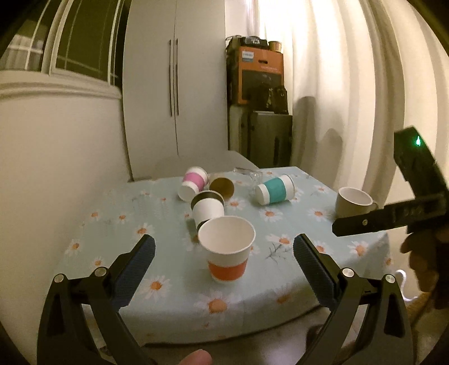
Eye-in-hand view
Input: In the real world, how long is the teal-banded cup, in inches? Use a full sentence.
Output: Judging from the image, the teal-banded cup is about 4.1 in long.
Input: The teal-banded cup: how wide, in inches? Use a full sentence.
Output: The real-world width of the teal-banded cup is close to 2.4 in.
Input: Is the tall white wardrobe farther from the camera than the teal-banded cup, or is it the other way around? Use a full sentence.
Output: Between the tall white wardrobe and the teal-banded cup, the more distant from the lens is the tall white wardrobe.
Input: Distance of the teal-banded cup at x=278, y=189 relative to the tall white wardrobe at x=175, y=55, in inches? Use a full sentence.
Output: From the tall white wardrobe at x=175, y=55 to the teal-banded cup at x=278, y=189 it is 61.9 in.
